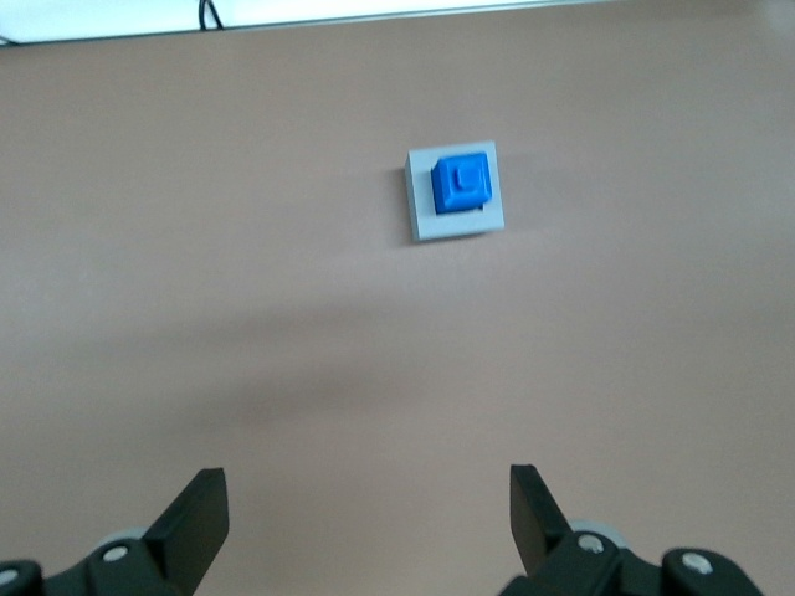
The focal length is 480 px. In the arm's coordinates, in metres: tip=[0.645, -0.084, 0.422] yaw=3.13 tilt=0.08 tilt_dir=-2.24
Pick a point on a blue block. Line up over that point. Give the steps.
Blue block: at (460, 176)
Going straight down, the gripper lands at: (379, 321)
Offset right in the picture ≈ 0.078 m
Offset up in the picture ≈ 0.145 m
Picture right, in the arm's axes = (cos(yaw), sin(yaw)) = (cos(3.13), sin(3.13)) = (-1.000, 0.012)
Picture up, in the arm's axes = (-sin(yaw), cos(yaw)) = (-0.012, -1.000)
Move = offset right × picture right + offset up × picture up = 0.078 × (-1.000, 0.012) + 0.145 × (-0.012, -1.000) = (-0.080, -0.144) m
New position = tip + move = (0.645, -0.084) + (-0.080, -0.144) = (0.565, -0.228) m
Length of the move = √((-0.080)² + (-0.144)²) = 0.165 m
Lined up already (within 0.02 m)? 0.165 ≥ 0.02, so no
